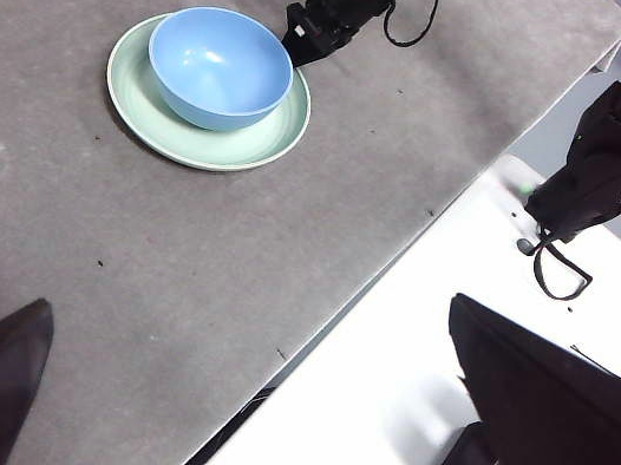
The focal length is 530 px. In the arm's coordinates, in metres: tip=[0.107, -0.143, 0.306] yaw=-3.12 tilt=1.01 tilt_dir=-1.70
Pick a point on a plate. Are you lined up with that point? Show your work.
Plate: pixel (221, 152)
Going straight down, the gripper lands: below the picture
Error right in the picture ~ 0.031 m
Error up in the picture ~ 0.270 m
Picture right, in the arm's axes = (cos(yaw), sin(yaw)) = (cos(-3.12), sin(-3.12)) = (-1.000, -0.022)
Picture up, in the arm's axes = (-sin(yaw), cos(yaw)) = (0.022, -1.000)
Move = error right * picture right + error up * picture up = 0.031 * (-1.000, -0.022) + 0.270 * (0.022, -1.000) = (-0.025, -0.271) m
New position = tip + move = (0.107, -0.143) + (-0.025, -0.271) = (0.082, -0.414) m
Length of the move = sqrt((-0.025)**2 + (-0.271)**2) = 0.272 m
Lined up (within 0.02 m)? 0.272 >= 0.02, so no
